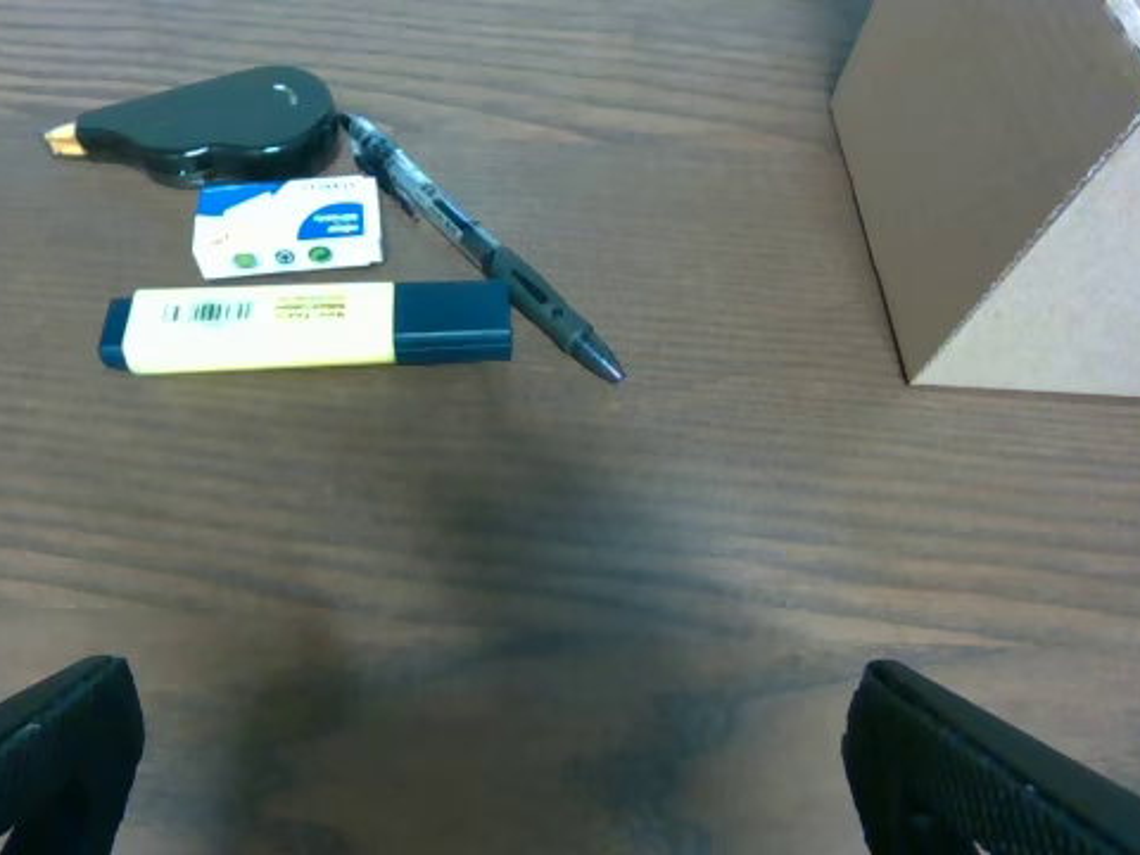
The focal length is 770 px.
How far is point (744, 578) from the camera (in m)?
0.20
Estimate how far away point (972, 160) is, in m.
0.20
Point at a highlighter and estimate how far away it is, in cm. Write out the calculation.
Pixel: (248, 328)
Endpoints: (102, 333), (508, 319)
Apparent size = sqrt((508 - 102)^2 + (333 - 319)^2) = 406 px
True size: about 11.4 cm
Distance from the camera = focal length * true size / apparent size = 770 * 11.4 / 406 = 21.6 cm
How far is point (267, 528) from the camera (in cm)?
20.0
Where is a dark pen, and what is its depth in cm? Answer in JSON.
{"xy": [383, 162], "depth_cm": 26.0}
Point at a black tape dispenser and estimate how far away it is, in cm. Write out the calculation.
Pixel: (241, 127)
Endpoints: (46, 142), (335, 117)
Apparent size = sqrt((335 - 46)^2 + (142 - 117)^2) = 290 px
True size: about 10.1 cm
Distance from the camera = focal length * true size / apparent size = 770 * 10.1 / 290 = 26.8 cm
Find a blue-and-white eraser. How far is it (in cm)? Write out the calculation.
Pixel: (279, 226)
Endpoints: (197, 232), (379, 221)
Apparent size = sqrt((379 - 197)^2 + (232 - 221)^2) = 182 px
True size: about 5.5 cm
Distance from the camera = focal length * true size / apparent size = 770 * 5.5 / 182 = 23.3 cm
